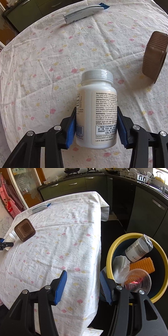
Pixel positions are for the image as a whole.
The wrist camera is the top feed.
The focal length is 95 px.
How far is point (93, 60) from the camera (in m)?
0.16
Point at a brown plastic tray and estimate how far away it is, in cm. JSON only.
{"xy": [155, 57], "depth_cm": 9.0}
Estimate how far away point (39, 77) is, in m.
0.16
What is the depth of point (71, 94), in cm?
14.3
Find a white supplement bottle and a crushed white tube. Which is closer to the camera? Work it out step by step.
White supplement bottle: at (96, 108), depth ≈ 8.6 cm
Crushed white tube: at (84, 13), depth ≈ 18.4 cm
Compare the depths: 8.6 < 18.4
Answer: white supplement bottle
